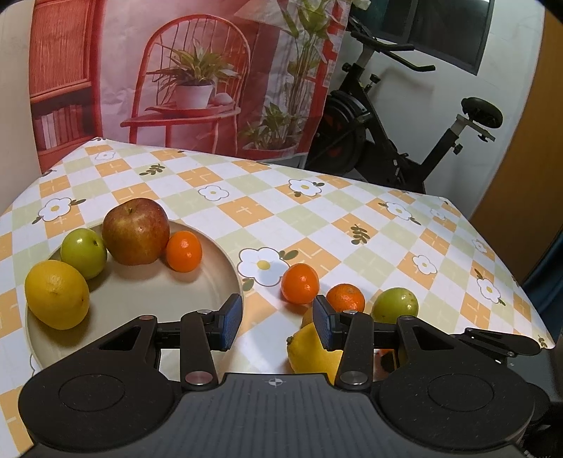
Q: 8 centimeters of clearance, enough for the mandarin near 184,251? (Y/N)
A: Y.
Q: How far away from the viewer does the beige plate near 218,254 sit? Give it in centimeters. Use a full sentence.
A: Seen from the camera, the beige plate near 218,254 lies at a depth of 24.4 centimeters.
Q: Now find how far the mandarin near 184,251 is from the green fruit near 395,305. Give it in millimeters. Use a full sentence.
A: The Euclidean distance from the green fruit near 395,305 to the mandarin near 184,251 measures 198 millimeters.
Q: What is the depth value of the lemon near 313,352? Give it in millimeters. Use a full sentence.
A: The camera is separated from the lemon near 313,352 by 164 millimeters.
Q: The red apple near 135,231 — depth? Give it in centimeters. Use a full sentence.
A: In camera coordinates, the red apple near 135,231 has a depth of 20.2 centimeters.
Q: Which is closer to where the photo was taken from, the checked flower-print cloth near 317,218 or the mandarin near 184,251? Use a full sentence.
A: Comparing the checked flower-print cloth near 317,218 with the mandarin near 184,251, the nearer to the camera is the mandarin.
